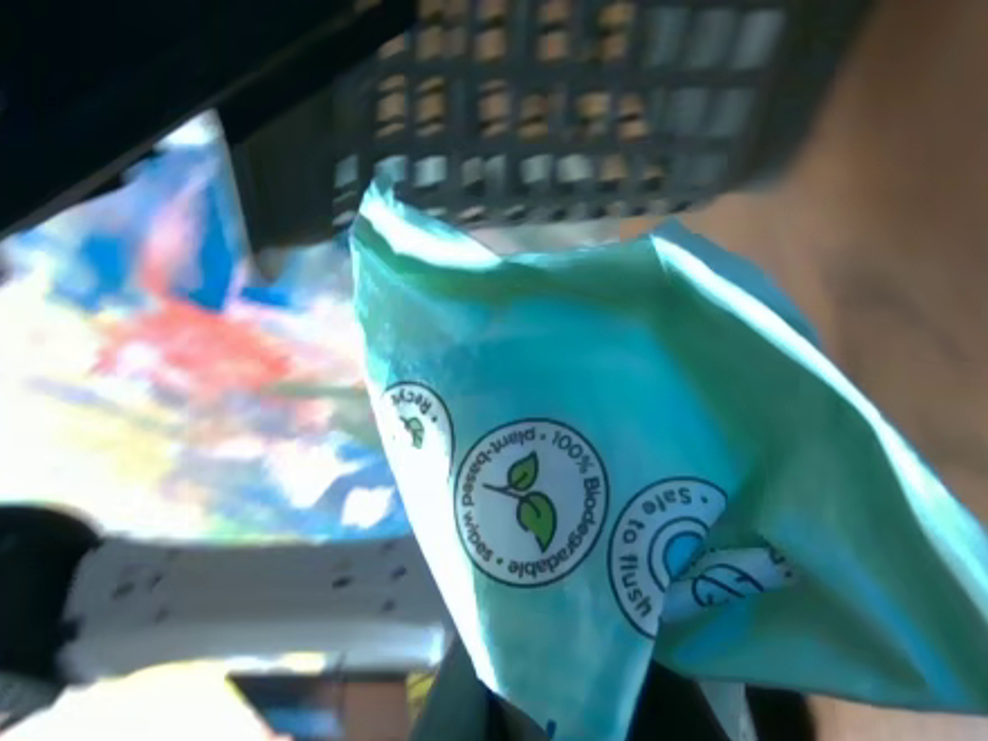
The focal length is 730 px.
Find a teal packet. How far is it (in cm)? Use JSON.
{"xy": [679, 508], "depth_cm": 7.4}
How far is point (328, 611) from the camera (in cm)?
38.2
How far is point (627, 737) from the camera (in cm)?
6.2
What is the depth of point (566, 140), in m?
0.342
